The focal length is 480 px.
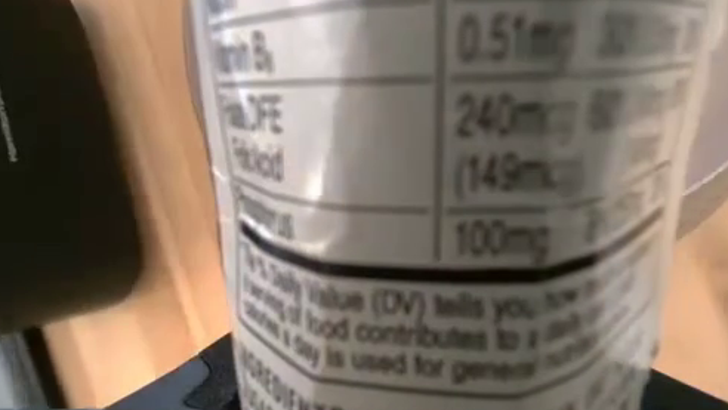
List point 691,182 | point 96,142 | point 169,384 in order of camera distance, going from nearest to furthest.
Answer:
point 169,384 < point 691,182 < point 96,142

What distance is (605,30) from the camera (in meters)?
0.04

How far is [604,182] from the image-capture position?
1.89 inches

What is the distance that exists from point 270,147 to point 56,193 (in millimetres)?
294

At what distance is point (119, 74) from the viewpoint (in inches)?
15.11

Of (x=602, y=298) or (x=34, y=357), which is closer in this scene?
(x=602, y=298)

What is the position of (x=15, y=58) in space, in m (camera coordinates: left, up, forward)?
(0.217, 0.091, 0.293)

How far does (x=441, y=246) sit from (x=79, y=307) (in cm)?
33.1

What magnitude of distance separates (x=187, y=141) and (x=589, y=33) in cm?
36.2

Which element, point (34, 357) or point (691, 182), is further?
point (34, 357)

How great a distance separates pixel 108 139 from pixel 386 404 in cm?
35.6

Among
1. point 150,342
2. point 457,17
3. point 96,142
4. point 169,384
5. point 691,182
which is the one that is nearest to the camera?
point 457,17

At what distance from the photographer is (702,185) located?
0.869 ft

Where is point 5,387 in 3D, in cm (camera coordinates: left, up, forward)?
(33.1, -16.7, 41.7)

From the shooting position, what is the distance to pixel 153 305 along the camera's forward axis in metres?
0.38

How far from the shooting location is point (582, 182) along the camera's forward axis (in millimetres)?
46

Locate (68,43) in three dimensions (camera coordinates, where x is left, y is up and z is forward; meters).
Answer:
(0.213, 0.116, 0.341)

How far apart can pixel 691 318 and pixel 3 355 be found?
0.54 m

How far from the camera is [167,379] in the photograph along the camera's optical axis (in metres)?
0.07

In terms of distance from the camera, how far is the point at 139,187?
15.00 inches

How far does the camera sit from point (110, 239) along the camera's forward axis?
31.1cm

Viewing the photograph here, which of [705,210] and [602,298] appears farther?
[705,210]

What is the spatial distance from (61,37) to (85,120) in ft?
0.21
